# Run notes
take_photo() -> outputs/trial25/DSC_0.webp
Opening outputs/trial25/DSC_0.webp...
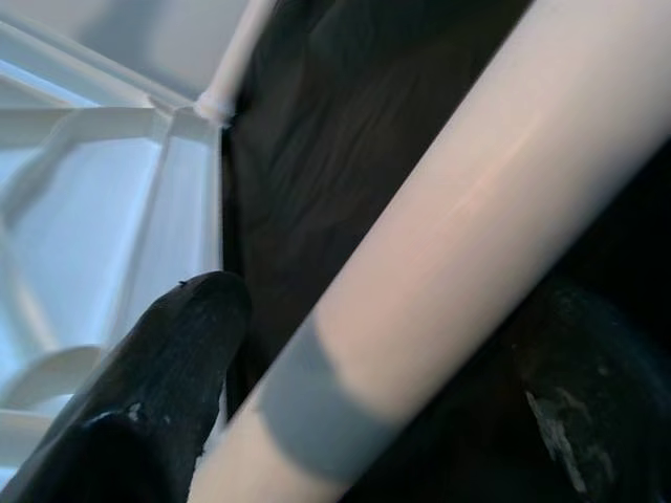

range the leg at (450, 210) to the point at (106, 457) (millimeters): 67
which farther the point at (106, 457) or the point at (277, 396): point at (277, 396)
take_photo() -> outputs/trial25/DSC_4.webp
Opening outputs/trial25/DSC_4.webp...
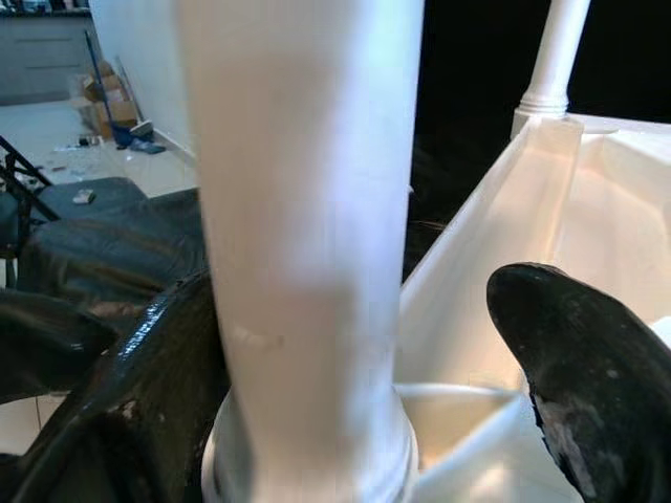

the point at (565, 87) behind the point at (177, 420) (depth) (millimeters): 365
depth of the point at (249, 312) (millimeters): 68
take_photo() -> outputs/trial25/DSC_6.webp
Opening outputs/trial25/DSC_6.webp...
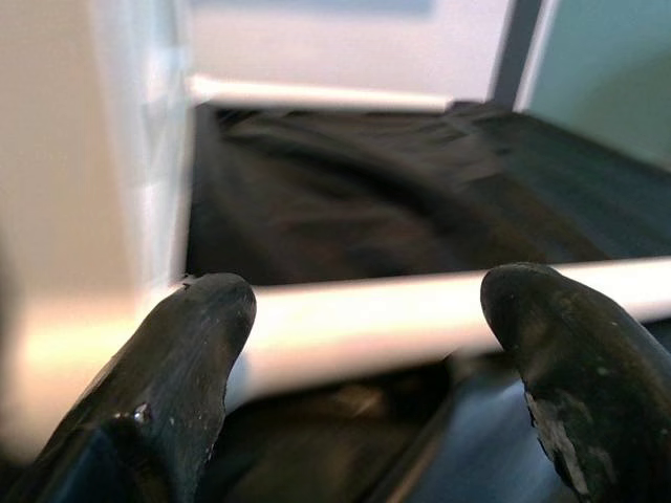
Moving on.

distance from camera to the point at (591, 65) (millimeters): 838
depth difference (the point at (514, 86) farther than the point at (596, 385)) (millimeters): 724
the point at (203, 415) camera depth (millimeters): 72
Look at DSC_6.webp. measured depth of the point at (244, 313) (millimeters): 94
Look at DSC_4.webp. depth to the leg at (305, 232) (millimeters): 62
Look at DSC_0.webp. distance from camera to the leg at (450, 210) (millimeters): 80
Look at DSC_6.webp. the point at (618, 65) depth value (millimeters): 848
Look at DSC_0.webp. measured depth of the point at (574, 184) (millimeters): 74
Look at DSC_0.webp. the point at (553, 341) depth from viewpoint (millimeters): 80
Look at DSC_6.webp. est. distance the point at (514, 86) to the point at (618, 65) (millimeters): 249
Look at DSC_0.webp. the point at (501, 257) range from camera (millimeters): 79
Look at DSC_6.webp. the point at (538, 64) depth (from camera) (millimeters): 789
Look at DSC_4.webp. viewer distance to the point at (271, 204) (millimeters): 61
